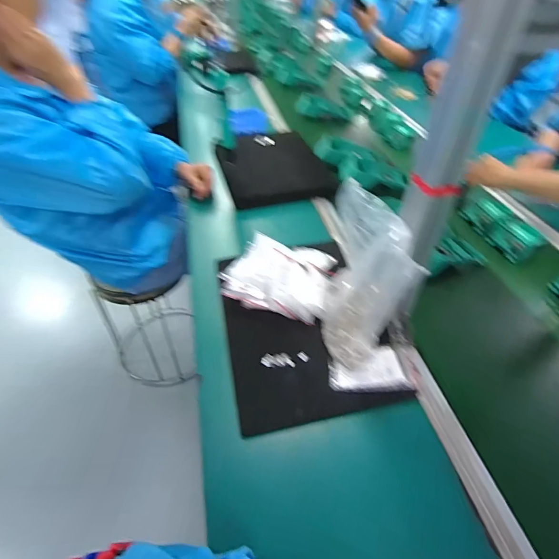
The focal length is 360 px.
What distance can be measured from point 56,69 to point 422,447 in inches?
35.83

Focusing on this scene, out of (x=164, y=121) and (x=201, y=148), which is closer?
(x=201, y=148)

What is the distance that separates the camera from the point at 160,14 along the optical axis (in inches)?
62.89

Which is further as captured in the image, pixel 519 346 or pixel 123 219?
pixel 123 219

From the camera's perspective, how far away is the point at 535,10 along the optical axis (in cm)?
30.5

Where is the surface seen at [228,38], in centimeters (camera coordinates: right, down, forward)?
(-25.6, -120.3, 181.9)

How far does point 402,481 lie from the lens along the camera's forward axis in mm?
437

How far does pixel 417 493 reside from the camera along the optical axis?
42.7cm

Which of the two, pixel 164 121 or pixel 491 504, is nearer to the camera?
pixel 491 504

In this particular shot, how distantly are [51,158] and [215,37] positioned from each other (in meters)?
1.425

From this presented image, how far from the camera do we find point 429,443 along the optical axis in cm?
45.3

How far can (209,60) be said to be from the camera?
5.770ft

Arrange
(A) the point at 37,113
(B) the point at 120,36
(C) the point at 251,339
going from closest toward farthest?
(C) the point at 251,339 → (A) the point at 37,113 → (B) the point at 120,36

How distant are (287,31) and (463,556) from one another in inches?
89.86

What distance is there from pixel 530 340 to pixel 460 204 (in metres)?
0.370

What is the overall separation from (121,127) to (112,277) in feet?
1.322

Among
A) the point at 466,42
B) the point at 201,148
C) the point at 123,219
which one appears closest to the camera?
the point at 466,42

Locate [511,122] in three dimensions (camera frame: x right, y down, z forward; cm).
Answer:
(80.2, -54.4, 125.7)

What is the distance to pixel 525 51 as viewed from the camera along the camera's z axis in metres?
0.331

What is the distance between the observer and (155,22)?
1.546 m

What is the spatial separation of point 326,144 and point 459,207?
383mm

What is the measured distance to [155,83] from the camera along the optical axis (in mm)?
1515

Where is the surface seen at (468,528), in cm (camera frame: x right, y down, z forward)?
(20.6, 27.2, 39.8)
